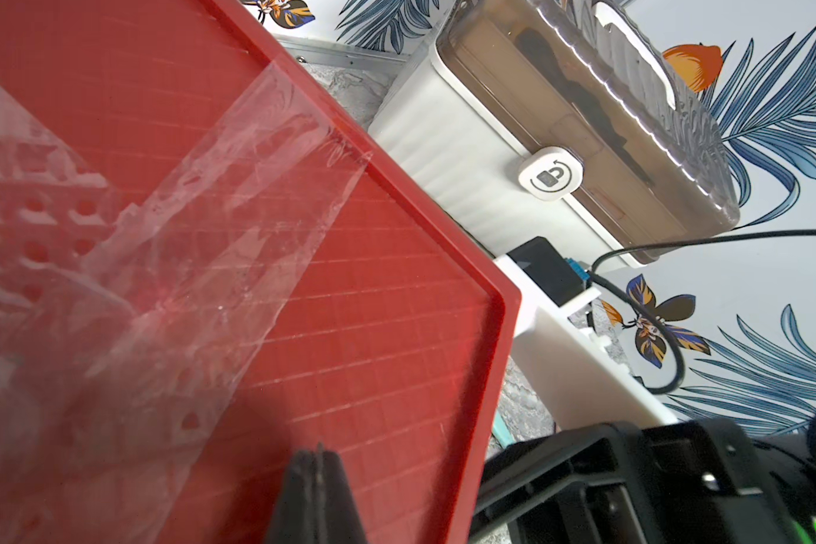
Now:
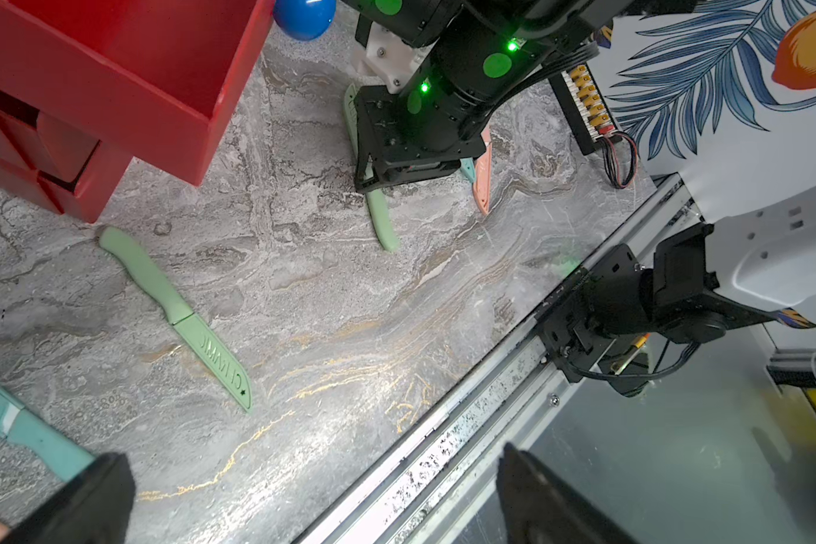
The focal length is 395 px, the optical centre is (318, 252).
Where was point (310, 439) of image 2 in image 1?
out of view
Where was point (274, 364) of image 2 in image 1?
out of view
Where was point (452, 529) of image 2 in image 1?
out of view
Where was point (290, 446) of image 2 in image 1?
out of view
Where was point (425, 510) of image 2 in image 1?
out of view
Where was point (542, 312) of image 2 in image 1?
out of view
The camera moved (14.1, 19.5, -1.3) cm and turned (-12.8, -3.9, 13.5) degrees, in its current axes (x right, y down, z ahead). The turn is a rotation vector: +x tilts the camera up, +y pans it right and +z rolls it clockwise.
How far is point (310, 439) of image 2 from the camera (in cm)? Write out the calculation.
Match in image 1: out of view, so can't triangulate
Depth by eye ≈ 32.4 cm
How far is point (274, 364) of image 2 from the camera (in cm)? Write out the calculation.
Match in image 1: out of view, so can't triangulate
Depth by eye ≈ 32.6 cm
